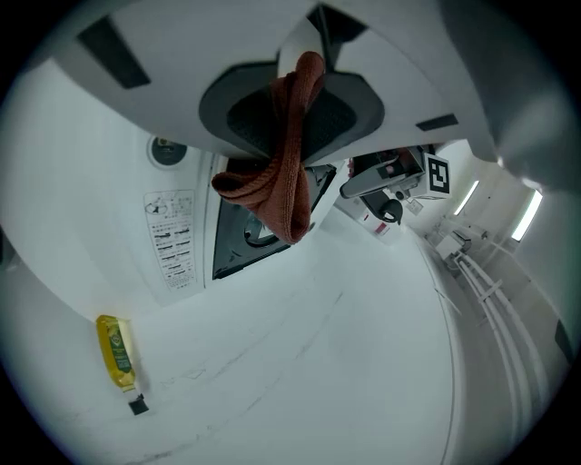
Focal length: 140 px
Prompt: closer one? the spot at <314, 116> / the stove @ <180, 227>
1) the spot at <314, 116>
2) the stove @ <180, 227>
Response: 1

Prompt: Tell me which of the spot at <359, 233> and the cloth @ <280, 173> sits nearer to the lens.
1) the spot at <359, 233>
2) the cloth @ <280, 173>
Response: 2

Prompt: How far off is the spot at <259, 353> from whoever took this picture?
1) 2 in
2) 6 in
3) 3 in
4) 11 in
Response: 4

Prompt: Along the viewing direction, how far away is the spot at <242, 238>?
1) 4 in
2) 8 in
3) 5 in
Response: 2

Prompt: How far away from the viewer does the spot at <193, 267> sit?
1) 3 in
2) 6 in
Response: 2

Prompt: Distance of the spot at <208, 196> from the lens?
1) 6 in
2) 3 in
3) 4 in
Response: 3

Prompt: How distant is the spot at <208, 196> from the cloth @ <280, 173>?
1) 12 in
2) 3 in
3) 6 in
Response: 2

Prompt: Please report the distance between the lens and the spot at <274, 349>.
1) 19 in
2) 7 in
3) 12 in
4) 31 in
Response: 3

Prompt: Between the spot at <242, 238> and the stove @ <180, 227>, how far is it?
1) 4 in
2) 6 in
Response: 1

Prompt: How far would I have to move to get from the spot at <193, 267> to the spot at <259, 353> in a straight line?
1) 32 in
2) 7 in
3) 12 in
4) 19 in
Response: 3

